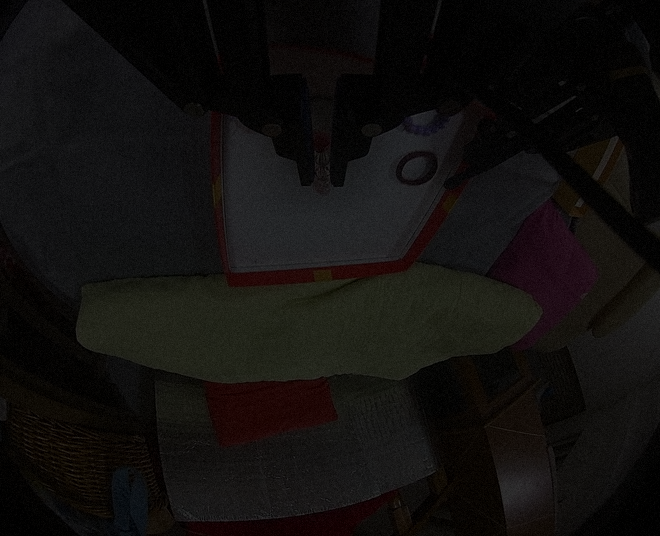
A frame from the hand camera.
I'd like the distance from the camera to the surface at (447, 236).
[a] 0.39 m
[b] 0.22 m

[a]

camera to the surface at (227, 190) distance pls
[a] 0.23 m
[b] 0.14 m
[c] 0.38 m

[a]

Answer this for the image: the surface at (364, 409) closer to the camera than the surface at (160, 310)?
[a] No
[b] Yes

[a]

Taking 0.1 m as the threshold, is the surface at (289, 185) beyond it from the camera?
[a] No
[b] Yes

[b]

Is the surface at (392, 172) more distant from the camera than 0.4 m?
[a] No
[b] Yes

[a]

